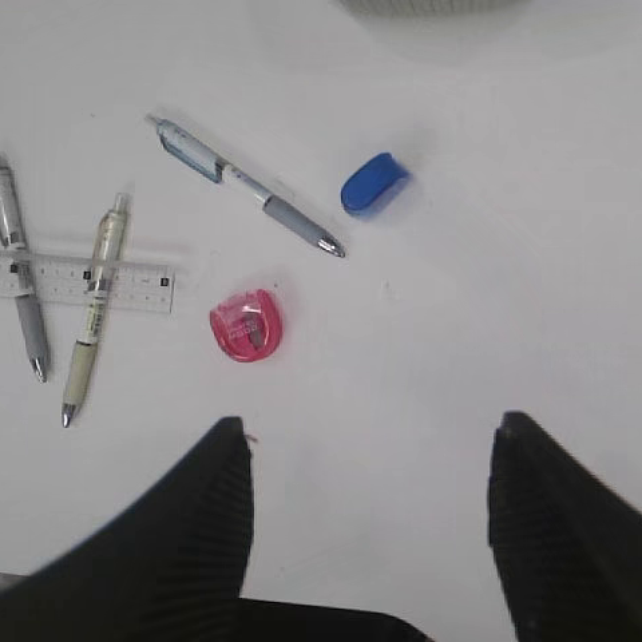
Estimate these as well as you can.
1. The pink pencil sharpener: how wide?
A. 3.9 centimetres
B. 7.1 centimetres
A
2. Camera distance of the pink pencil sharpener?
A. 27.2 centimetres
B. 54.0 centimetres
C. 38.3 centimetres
C
